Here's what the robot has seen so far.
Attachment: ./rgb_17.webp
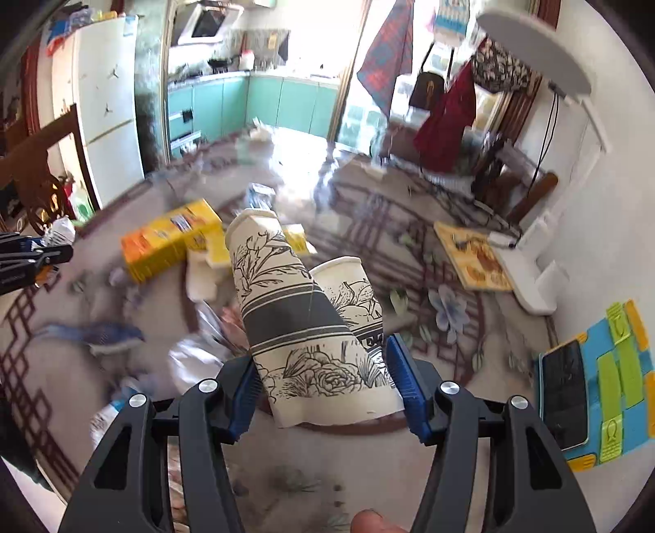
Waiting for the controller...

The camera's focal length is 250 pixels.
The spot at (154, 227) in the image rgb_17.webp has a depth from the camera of 256 mm.
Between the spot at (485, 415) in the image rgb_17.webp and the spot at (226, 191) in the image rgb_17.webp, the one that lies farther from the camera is the spot at (226, 191) in the image rgb_17.webp.
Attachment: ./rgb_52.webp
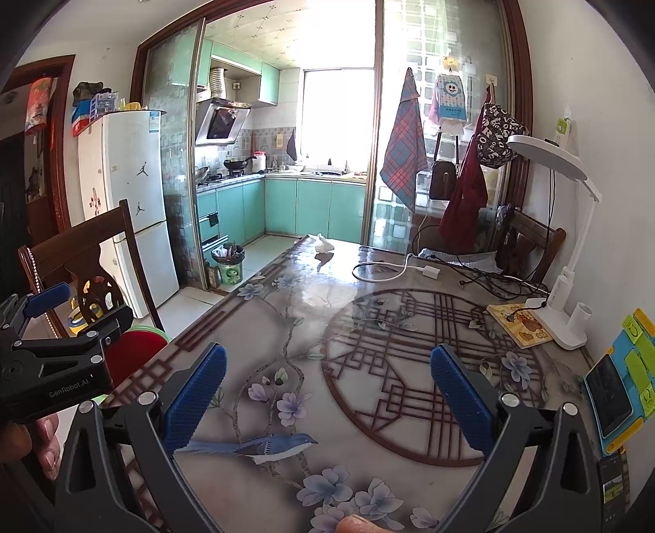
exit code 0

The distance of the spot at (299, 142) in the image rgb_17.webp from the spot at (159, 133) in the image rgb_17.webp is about 1542 mm.
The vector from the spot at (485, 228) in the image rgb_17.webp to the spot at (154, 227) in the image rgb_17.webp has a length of 637 mm.
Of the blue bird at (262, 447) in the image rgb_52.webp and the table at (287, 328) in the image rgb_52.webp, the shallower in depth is the blue bird.
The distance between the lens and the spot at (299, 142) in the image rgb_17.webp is 593 mm.
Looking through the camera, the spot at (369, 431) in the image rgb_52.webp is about 267 mm away.
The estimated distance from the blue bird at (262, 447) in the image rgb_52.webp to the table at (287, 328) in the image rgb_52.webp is 226 mm.
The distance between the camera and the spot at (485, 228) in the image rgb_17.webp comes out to 500 mm.
